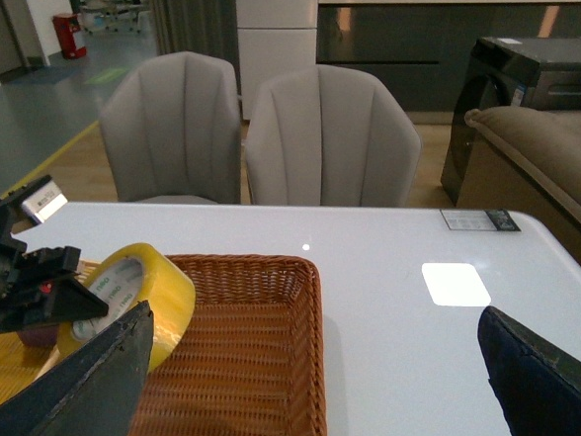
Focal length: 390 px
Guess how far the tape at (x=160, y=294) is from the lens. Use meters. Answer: It's 0.33 meters away.
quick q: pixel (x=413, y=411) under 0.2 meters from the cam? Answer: no
